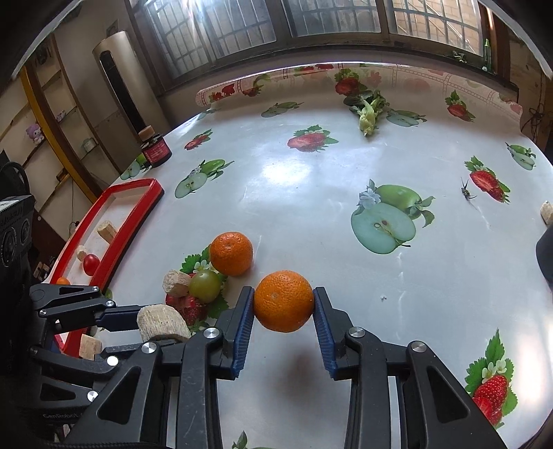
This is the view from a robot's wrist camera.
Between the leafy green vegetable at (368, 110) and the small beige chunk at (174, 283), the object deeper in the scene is the leafy green vegetable.
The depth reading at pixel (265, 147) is 30.5 cm.
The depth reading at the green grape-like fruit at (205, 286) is 15.5 cm.
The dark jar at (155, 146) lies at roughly 36.5 cm from the camera.
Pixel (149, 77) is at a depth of 128.6 cm.
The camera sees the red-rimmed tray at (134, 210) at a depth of 24.6 cm.
